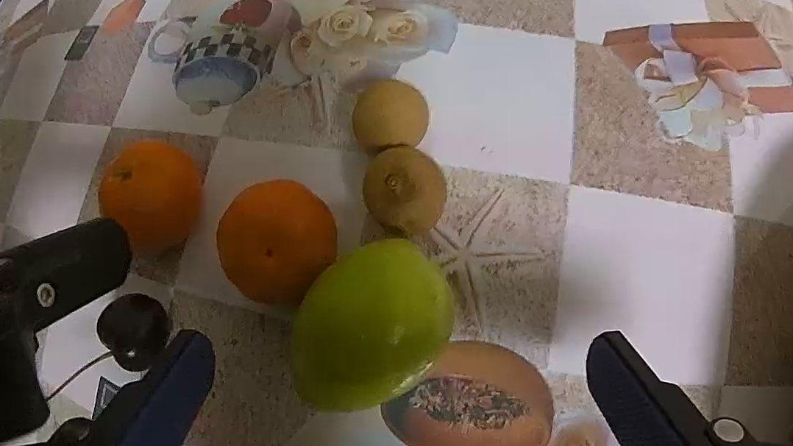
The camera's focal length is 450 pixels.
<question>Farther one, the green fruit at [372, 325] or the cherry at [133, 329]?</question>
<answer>The cherry, by depth.</answer>
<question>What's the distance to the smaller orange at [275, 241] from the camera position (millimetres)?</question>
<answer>Maybe 122 mm.</answer>
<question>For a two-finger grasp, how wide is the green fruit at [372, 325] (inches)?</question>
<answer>roughly 1.4 in</answer>
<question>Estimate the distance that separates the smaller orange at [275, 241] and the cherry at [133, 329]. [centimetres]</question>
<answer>Approximately 6.5 cm.</answer>
